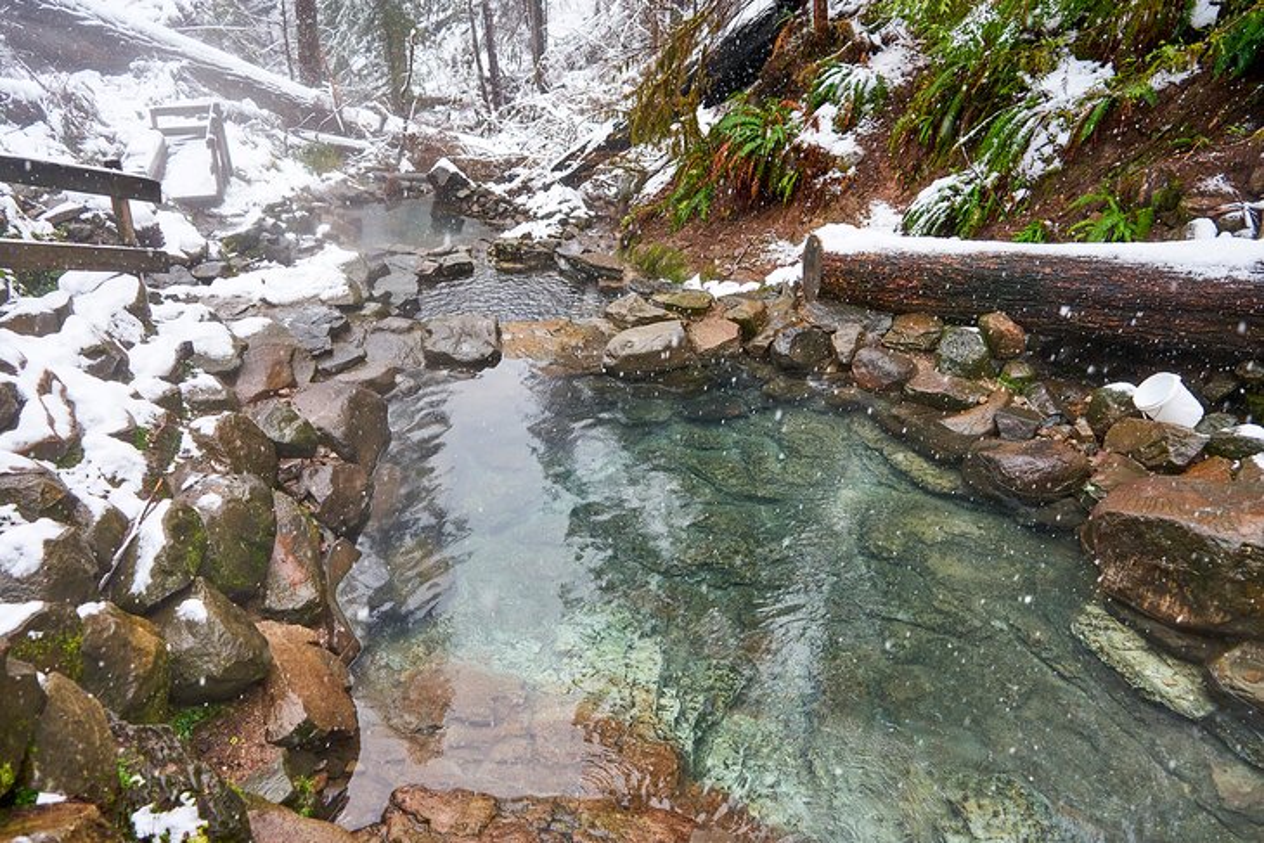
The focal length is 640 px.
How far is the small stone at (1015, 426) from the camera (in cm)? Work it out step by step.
Opposite edges: (994, 423), (1044, 423)
Physical span ≈ 39.1 cm
Span in pixels = 1044 - 994 = 50 px
Distance from the camera = focal length × physical span / span in pixels = 640 × 39.1 / 50 = 500.5 cm
